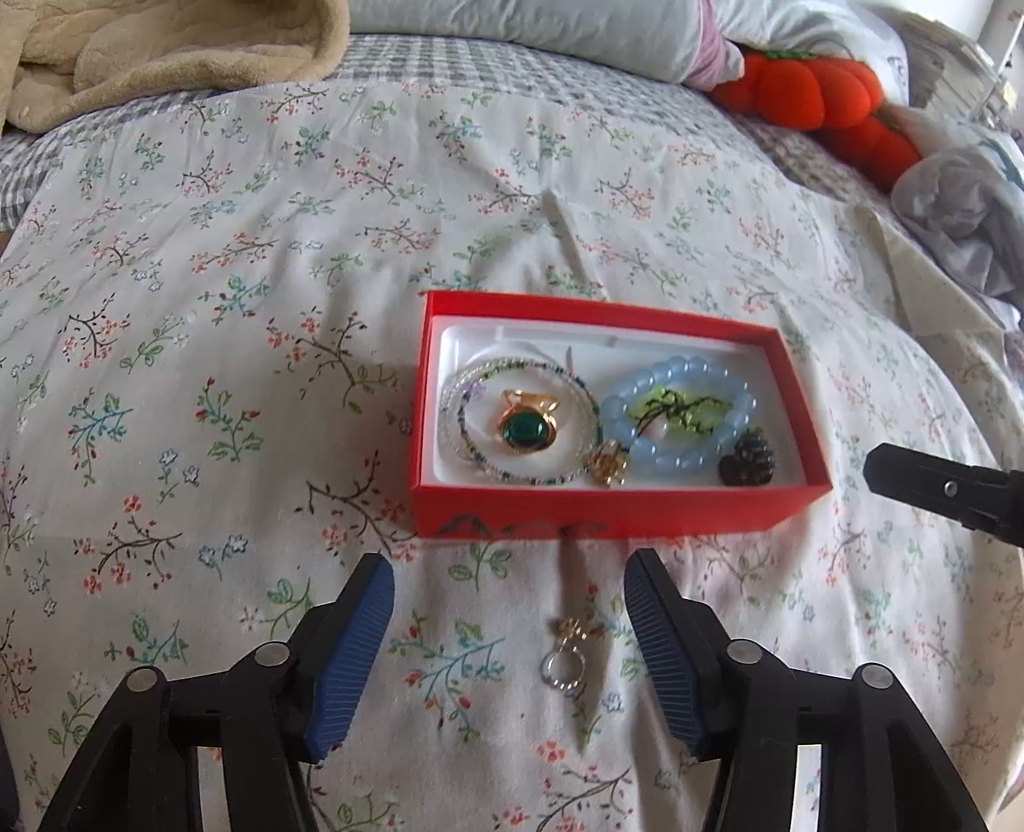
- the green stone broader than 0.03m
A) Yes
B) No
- B
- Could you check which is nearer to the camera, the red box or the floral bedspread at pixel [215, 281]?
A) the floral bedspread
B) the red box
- B
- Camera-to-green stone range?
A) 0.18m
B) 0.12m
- A
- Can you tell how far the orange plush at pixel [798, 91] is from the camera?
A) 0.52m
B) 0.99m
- A
